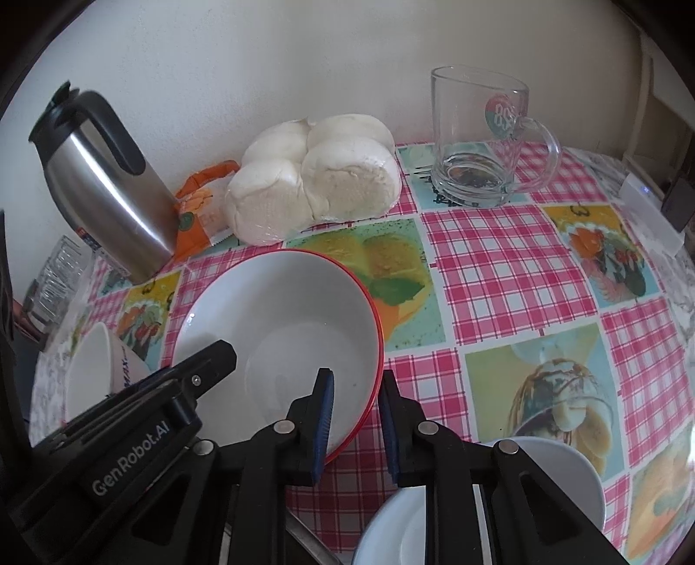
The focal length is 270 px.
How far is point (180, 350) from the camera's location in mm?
128

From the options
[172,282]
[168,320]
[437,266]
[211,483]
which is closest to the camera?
[211,483]

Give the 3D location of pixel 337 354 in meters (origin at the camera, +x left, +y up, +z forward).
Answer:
(0.009, -0.028, 0.154)

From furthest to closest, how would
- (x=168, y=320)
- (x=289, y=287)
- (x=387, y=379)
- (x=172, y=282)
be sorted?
(x=172, y=282) > (x=168, y=320) > (x=289, y=287) > (x=387, y=379)

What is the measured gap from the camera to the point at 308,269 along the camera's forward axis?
14.0 centimetres

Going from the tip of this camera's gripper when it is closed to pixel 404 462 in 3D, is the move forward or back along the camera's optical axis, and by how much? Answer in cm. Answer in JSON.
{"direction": "back", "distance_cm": 6.2}

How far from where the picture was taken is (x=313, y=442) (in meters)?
0.074

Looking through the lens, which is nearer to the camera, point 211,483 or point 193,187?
point 211,483

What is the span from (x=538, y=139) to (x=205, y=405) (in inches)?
19.17

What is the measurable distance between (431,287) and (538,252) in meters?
0.100

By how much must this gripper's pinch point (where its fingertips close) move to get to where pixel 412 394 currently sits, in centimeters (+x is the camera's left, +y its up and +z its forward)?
(-3.5, -1.6, 1.9)

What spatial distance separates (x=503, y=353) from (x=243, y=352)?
16.8cm

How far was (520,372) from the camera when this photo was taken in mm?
138

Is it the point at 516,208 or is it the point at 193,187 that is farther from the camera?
the point at 193,187

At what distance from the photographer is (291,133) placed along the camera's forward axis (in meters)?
0.208

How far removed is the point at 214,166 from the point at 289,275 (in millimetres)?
239

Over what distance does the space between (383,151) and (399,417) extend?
0.177 m

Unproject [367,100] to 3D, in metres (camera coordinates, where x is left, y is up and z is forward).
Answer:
(-0.019, 0.260, 0.264)

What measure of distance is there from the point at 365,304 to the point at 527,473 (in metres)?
0.091

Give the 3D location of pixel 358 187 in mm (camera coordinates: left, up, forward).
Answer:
(-4, 89, 187)

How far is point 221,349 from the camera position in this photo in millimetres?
134

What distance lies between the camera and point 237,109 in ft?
0.835

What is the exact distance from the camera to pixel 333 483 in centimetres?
13.2

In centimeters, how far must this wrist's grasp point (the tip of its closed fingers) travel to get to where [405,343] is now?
4.9

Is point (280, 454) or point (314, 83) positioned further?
point (314, 83)

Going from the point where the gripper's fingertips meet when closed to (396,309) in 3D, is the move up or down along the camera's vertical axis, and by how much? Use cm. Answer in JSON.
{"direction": "up", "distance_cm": 3.4}

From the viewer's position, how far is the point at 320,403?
3.60 inches
